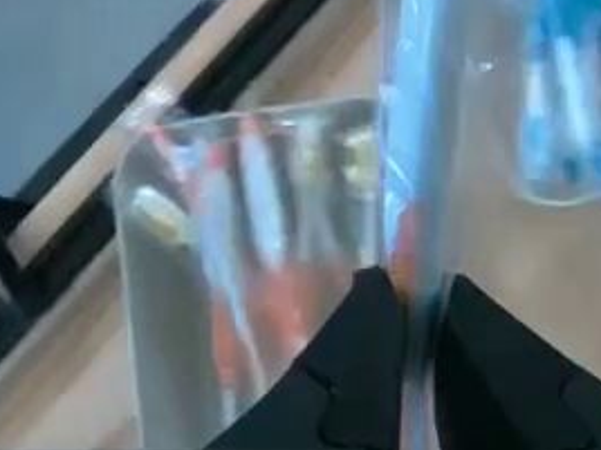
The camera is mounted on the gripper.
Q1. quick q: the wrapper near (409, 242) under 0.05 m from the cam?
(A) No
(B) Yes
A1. (A) No

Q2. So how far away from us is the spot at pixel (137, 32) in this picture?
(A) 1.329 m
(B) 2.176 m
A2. (A) 1.329 m

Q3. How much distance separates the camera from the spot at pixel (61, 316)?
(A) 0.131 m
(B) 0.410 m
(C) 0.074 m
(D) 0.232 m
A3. (B) 0.410 m

